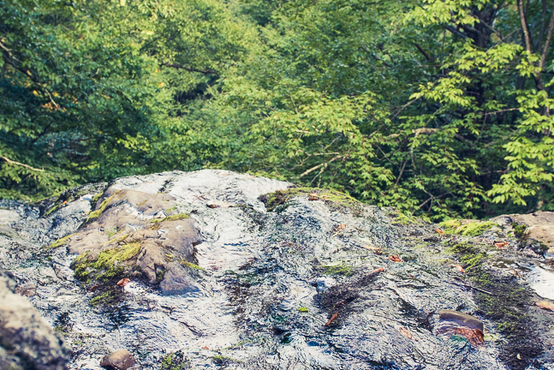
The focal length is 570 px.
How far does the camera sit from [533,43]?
12.2 metres

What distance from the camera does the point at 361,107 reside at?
12535 millimetres

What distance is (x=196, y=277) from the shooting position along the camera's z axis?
217 inches

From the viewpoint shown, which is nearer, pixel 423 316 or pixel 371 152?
pixel 423 316

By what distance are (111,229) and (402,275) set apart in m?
3.19

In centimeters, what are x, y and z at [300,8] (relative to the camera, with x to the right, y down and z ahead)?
(58, -431, 1399)

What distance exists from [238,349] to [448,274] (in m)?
2.57

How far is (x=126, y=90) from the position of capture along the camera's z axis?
12.2 meters

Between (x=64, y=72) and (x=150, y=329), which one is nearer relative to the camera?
(x=150, y=329)

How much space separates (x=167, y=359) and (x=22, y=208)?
4.47 m

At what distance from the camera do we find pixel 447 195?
1257cm

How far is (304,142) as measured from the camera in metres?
13.3

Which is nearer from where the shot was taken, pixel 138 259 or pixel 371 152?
pixel 138 259

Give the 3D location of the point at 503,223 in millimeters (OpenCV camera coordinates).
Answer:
(2932, 511, 7382)

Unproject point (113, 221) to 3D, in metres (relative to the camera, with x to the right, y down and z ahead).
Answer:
(-1.89, 0.42, 6.51)

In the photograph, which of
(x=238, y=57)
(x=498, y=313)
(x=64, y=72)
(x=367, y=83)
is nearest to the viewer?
(x=498, y=313)

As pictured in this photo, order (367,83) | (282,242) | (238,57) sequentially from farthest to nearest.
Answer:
(238,57) > (367,83) > (282,242)

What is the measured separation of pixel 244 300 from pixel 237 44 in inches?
773

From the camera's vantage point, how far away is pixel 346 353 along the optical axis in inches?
170

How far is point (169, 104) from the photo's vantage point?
1809cm

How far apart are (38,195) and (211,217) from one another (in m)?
5.78

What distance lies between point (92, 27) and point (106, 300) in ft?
30.2

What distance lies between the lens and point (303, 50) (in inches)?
602
